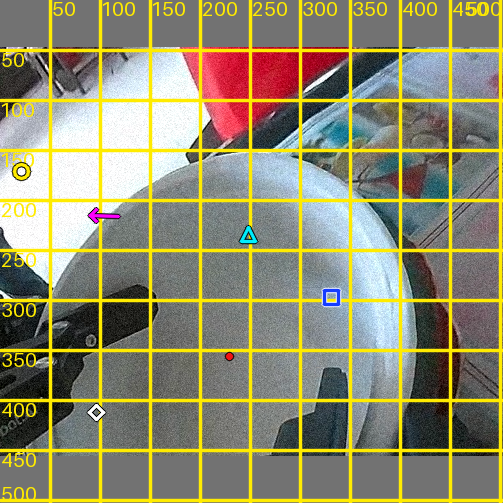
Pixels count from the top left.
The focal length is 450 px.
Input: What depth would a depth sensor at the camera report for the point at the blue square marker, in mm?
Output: About 158 mm
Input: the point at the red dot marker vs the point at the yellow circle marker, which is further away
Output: The point at the yellow circle marker
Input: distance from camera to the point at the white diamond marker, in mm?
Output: About 172 mm
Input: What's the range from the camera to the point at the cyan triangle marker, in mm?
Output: About 176 mm
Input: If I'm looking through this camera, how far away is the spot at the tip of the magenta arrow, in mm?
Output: About 1842 mm
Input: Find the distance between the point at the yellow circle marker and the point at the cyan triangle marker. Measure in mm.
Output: About 2890 mm
